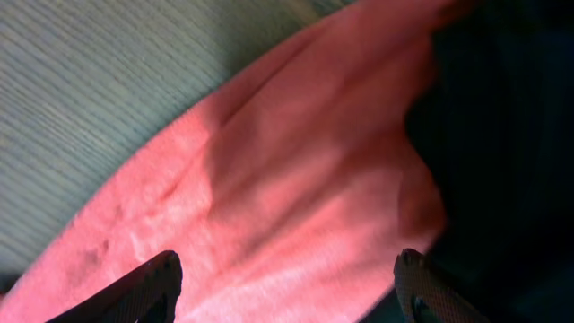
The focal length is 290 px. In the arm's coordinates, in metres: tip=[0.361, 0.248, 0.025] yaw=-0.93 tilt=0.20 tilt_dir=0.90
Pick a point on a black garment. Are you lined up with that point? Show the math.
Black garment: at (491, 121)
Going straight down, the gripper lands at: (290, 222)
Gap right in the image ≈ 0.073 m
Gap up in the image ≈ 0.045 m
Image right, in the arm's axes = (cos(yaw), sin(yaw)) = (cos(-0.93), sin(-0.93)) = (0.598, -0.802)
Image up, in the arm's axes = (-sin(yaw), cos(yaw)) = (0.802, 0.598)
Move = gap right × image right + gap up × image up = 0.073 × (0.598, -0.802) + 0.045 × (0.802, 0.598) = (0.080, -0.032) m
New position = tip + move = (0.361, 0.248) + (0.080, -0.032) = (0.441, 0.216) m
Distance to move = √(0.080² + (-0.032)²) = 0.086 m
Lined up (within 0.02 m)? 0.086 ≥ 0.02, so no
